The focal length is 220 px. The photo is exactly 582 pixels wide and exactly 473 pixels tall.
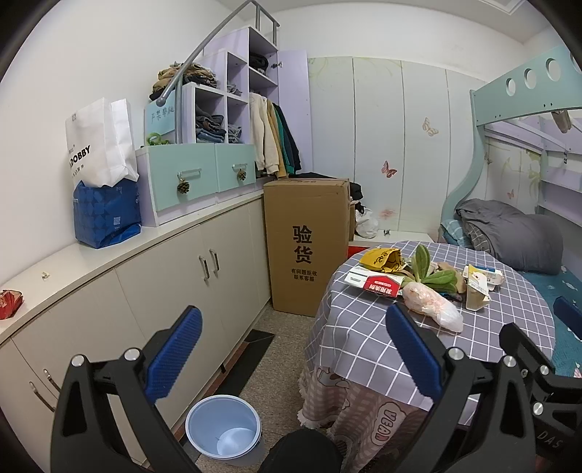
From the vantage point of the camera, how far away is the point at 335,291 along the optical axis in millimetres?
424

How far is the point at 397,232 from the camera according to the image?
1654mm

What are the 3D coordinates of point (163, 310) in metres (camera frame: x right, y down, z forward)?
(-0.417, 0.214, 0.615)

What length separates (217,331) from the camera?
0.91 m

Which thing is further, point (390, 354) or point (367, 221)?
point (367, 221)

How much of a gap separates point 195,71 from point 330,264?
1219 millimetres

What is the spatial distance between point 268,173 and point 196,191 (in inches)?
22.20

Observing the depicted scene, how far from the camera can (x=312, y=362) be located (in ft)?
1.91

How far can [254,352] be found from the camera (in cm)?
110.4

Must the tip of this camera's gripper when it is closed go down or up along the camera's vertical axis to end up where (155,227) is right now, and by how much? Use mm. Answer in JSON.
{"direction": "up", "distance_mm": 94}

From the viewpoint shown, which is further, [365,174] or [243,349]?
[365,174]

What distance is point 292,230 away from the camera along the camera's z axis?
1.21m

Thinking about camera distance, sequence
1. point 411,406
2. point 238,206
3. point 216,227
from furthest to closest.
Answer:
point 238,206 → point 216,227 → point 411,406

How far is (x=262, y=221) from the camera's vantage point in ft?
4.12

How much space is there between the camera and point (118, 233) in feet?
1.91

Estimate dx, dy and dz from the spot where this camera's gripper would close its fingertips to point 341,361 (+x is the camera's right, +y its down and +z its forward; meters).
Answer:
(0.072, 0.138, 0.162)

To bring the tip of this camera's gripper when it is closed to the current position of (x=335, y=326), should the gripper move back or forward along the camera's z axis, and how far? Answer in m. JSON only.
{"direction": "forward", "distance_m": 0.213}

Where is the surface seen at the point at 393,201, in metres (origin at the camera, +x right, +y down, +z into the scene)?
(0.802, -0.338, 1.641)

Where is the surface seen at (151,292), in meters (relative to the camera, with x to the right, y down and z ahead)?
(-0.426, 0.148, 0.573)

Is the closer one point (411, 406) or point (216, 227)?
point (411, 406)

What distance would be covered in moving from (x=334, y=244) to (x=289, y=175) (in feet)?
2.12

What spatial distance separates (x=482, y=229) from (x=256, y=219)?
136.5cm

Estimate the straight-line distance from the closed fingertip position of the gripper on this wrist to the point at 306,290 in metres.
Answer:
1.22

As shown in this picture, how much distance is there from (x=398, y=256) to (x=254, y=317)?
3.379 ft

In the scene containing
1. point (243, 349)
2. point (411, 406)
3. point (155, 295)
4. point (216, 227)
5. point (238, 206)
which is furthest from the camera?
point (243, 349)

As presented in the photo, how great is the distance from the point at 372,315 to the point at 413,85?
5.912 ft

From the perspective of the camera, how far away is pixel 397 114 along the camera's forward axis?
1.38 metres
